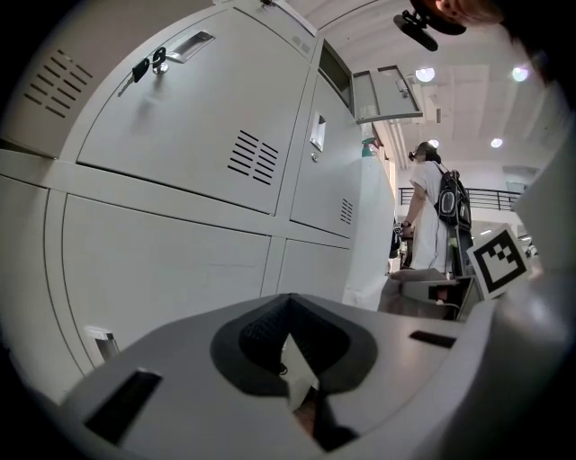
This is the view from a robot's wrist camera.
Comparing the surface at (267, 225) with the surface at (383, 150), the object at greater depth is the surface at (383, 150).
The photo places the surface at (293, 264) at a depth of 236 mm.
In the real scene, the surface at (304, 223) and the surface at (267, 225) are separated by 80 mm, point to point.
